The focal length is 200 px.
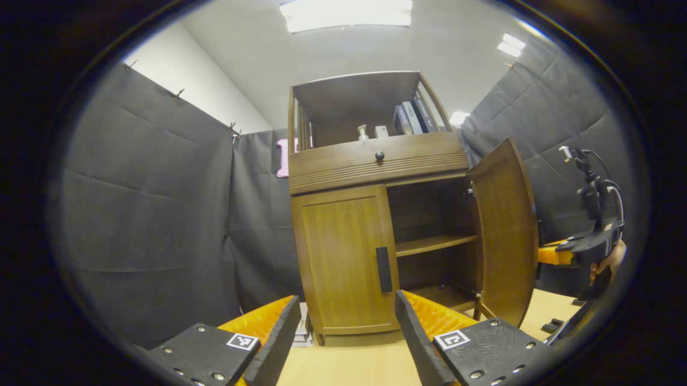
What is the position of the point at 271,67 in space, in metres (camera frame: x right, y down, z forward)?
(-0.880, -1.781, 1.779)

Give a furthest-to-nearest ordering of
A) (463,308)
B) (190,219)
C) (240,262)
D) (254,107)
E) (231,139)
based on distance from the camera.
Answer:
(254,107), (231,139), (240,262), (190,219), (463,308)

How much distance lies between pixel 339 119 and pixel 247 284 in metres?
1.225

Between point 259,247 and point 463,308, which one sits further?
point 259,247

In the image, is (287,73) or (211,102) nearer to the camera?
(211,102)

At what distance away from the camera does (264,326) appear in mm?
86

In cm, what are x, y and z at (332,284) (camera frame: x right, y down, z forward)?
(-3.2, 30.5, 50.3)

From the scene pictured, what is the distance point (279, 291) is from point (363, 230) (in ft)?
2.649

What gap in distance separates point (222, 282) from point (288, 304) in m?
0.994

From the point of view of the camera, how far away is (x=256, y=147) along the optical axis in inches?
50.99

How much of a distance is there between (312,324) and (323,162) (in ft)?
1.978

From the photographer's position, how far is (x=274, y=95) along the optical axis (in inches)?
89.27

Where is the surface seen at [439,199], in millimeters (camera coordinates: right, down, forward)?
(445, 27, 811)

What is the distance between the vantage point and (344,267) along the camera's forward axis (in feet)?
1.678

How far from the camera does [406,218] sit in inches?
32.80

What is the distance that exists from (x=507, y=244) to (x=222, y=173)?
4.797ft

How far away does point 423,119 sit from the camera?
2.351 ft

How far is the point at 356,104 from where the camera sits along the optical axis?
3.057 feet

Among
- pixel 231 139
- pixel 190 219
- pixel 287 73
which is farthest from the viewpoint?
pixel 287 73

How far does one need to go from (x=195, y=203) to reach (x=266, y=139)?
0.772m

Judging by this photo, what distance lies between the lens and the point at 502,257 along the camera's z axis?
345mm

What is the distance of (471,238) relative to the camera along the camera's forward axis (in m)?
0.486

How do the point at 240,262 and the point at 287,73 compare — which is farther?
the point at 287,73
